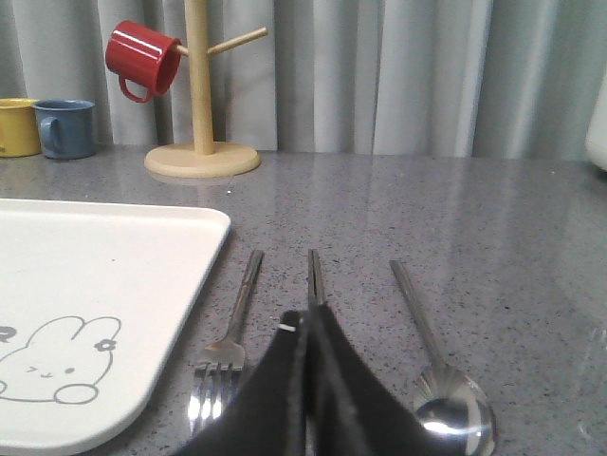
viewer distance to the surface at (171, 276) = 337 millimetres.
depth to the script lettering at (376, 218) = Not in the image.
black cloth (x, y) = Not in view.
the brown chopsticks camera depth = Not in this picture.
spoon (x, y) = (441, 366)
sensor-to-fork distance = 267 millimetres.
